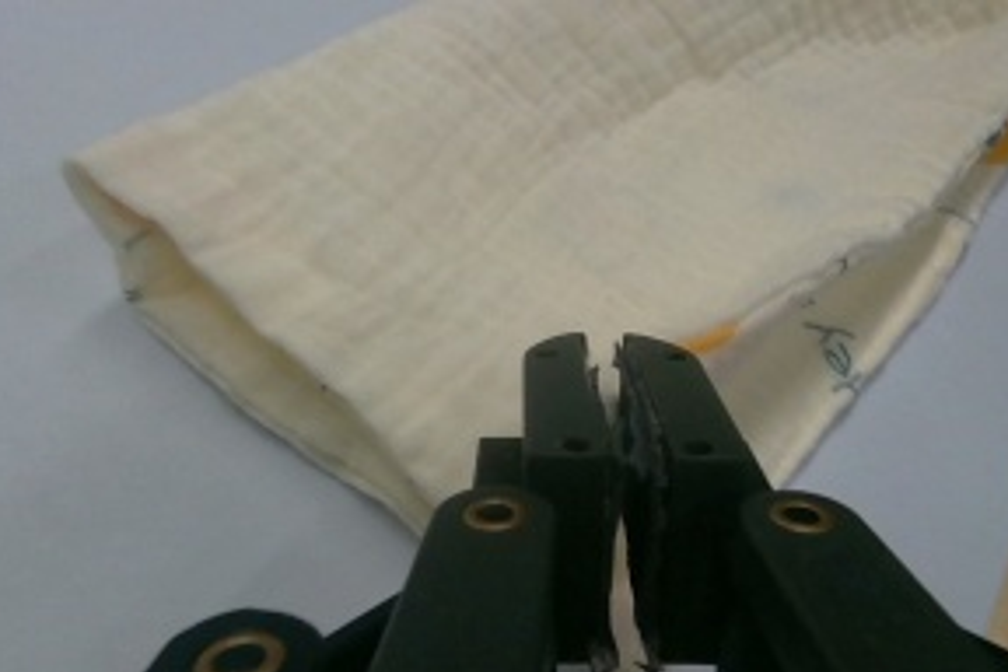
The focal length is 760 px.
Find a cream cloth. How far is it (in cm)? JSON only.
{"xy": [694, 173], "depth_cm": 19.7}
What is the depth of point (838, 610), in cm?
6.3
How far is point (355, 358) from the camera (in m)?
0.137
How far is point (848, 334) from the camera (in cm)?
16.8
